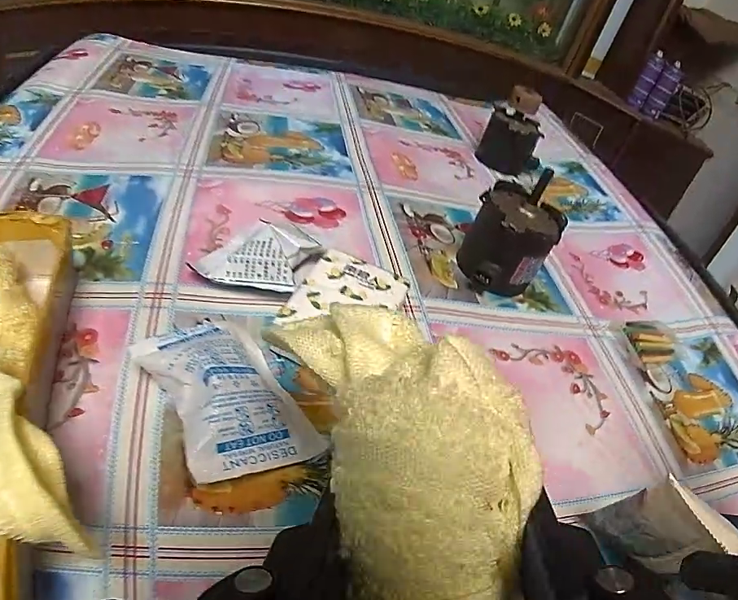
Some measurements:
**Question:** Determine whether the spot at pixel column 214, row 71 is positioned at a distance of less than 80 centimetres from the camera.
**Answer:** yes

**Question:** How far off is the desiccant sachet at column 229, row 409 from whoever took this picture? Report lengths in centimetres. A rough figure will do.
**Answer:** 20 centimetres

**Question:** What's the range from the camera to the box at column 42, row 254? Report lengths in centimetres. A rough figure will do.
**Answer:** 23 centimetres

